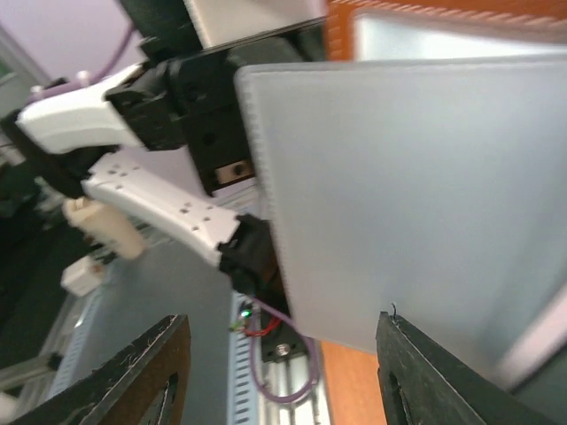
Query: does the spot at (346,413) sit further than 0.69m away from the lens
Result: Nope
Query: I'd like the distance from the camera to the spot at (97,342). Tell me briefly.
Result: That's 0.649m.
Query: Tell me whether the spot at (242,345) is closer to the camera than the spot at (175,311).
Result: Yep
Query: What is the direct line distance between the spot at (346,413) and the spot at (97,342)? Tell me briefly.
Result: Somewhere around 0.499m.
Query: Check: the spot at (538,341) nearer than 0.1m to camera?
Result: Yep
